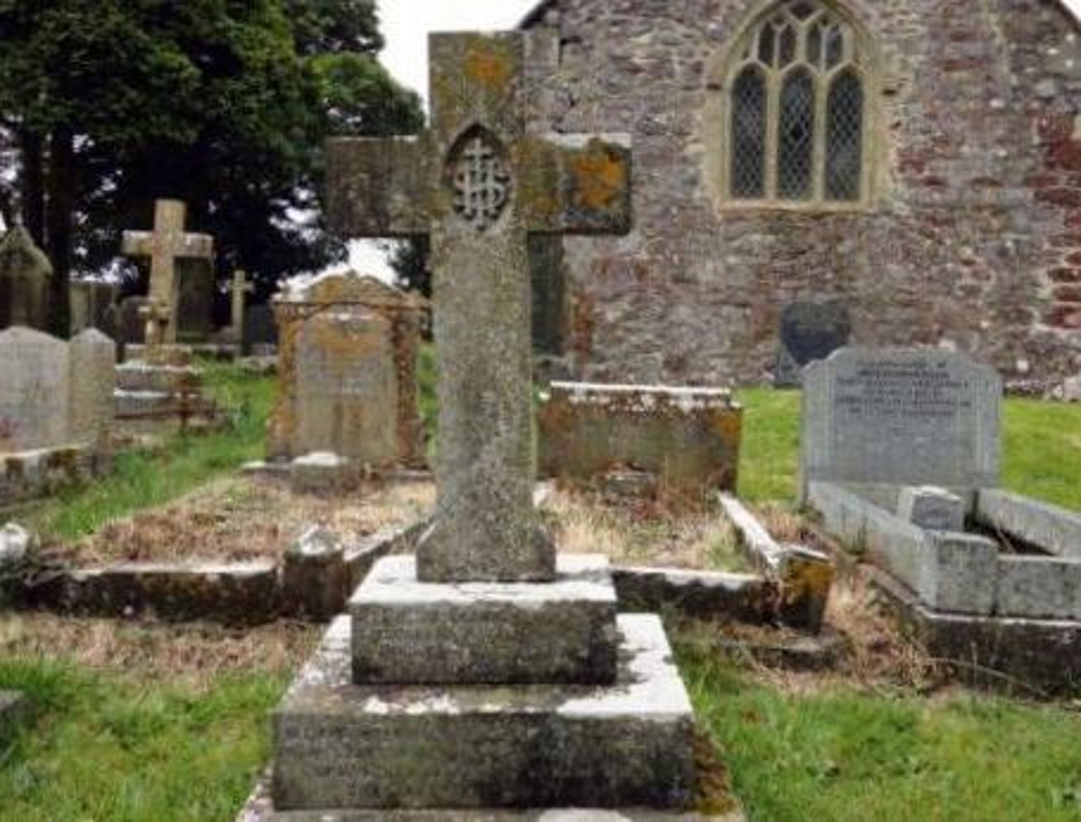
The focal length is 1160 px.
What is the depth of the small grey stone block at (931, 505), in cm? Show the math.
Edge pixels: (896, 505), (965, 510)
Real size: about 39.4 cm
Apparent size = sqrt((965 - 896)^2 + (510 - 505)^2) = 69 px
Depth = focal length * real size / apparent size = 1160 * 39.4 / 69 = 662.4 cm
